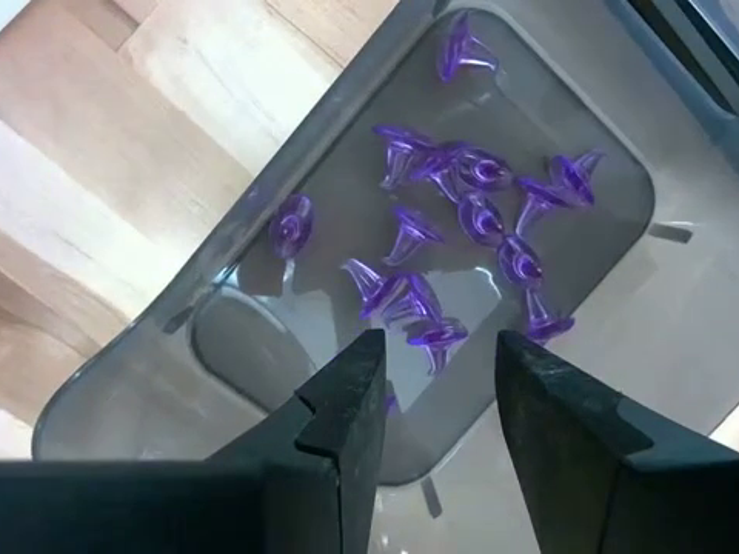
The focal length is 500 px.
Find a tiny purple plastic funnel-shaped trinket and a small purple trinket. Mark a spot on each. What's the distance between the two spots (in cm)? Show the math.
Tiny purple plastic funnel-shaped trinket: at (464, 53), depth: about 18.5 cm
Small purple trinket: at (547, 325), depth: about 20.3 cm
Gap across the image: about 10.9 cm
Depth gap = 20.3 - 18.5 = 1.8 cm
Straight-line distance = sqrt(gap across the image^2 + depth gap^2) = sqrt(10.9^2 + 1.8^2) = 11.0 cm
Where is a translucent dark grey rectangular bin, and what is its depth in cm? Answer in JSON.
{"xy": [721, 246], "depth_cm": 20.9}
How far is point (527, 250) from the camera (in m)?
0.197
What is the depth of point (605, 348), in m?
0.212
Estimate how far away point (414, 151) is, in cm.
18.9
